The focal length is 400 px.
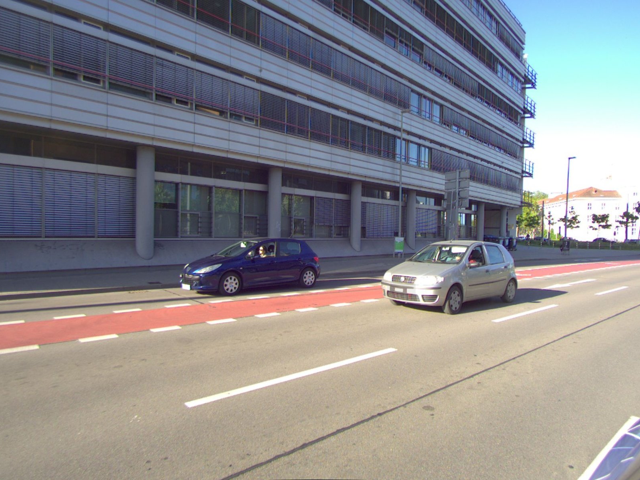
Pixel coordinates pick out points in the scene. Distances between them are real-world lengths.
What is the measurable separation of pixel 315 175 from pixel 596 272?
13.7m

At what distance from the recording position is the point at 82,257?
1287 cm

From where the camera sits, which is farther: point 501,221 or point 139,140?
point 501,221

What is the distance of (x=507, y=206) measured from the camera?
131 ft

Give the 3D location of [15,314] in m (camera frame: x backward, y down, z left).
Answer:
(-7.50, 1.35, 5.76)

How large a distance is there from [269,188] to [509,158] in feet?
94.3

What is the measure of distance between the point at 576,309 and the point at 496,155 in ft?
99.5

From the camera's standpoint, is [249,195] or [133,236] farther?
[249,195]

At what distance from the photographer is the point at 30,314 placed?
7569 millimetres

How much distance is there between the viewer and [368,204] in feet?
79.6

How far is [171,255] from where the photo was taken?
14907mm

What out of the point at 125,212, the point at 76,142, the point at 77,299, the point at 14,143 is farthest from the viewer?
the point at 125,212

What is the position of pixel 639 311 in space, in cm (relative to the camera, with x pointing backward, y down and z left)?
(-818, 140, -656)

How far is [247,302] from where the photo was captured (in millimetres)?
9112

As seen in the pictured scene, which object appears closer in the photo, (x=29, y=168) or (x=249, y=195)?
(x=29, y=168)

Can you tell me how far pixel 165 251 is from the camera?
14.9 metres

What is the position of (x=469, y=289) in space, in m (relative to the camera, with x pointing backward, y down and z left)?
(-8.35, 0.99, -3.14)

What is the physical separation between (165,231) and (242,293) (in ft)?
21.8

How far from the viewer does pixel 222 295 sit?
402 inches

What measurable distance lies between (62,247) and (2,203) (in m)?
1.97

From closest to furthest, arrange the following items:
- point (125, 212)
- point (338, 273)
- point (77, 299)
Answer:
point (77, 299)
point (125, 212)
point (338, 273)

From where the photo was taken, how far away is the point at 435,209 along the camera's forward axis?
3032 centimetres

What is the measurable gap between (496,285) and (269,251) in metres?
6.14
